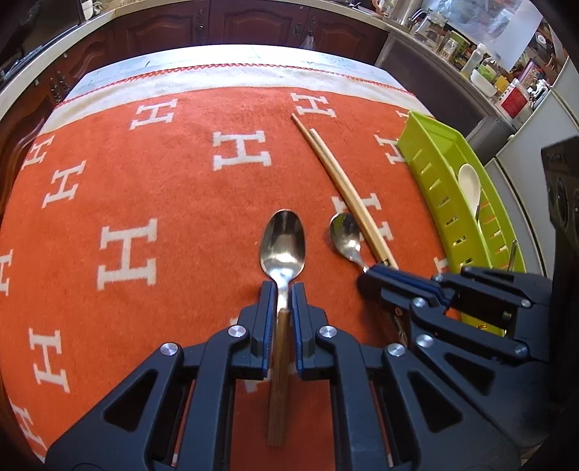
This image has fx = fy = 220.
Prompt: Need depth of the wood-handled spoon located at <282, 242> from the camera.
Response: roughly 14.1 centimetres

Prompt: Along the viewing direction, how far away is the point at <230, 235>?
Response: roughly 14.0 centimetres

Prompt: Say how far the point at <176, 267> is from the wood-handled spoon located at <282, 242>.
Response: roughly 6.9 centimetres

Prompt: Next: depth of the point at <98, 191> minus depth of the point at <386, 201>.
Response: roughly -5.2 centimetres

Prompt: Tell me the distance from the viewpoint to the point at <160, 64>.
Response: roughly 23.7 centimetres

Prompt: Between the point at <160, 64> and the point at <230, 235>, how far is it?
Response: roughly 31.9 centimetres

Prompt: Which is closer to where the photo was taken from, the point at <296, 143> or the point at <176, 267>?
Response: the point at <176, 267>

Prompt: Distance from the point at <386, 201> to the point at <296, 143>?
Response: roughly 9.6 centimetres

